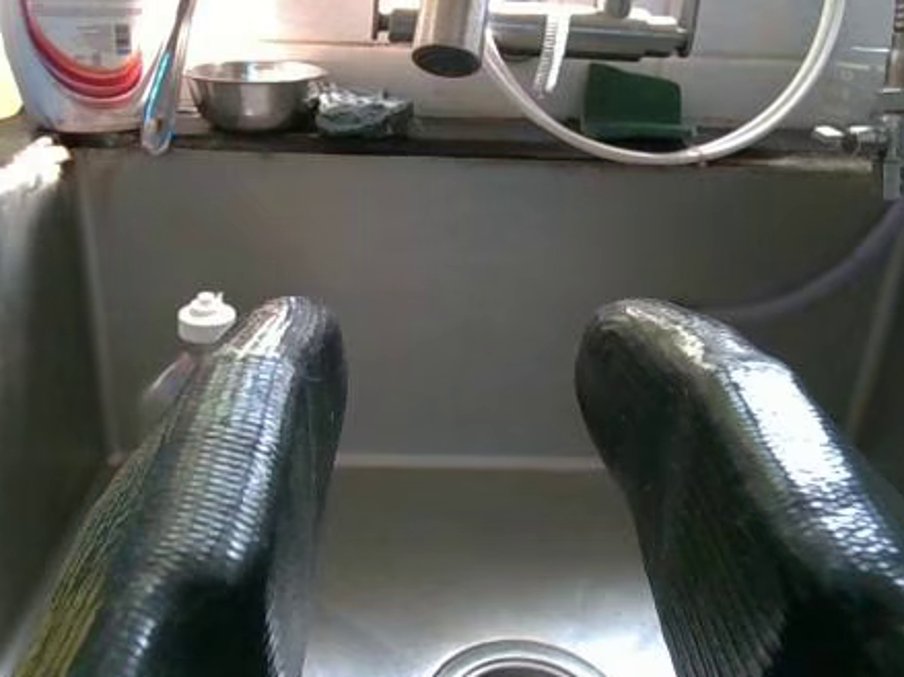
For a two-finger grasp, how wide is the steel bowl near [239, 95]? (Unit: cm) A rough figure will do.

7 cm.

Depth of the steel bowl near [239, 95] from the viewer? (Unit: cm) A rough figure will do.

48 cm.

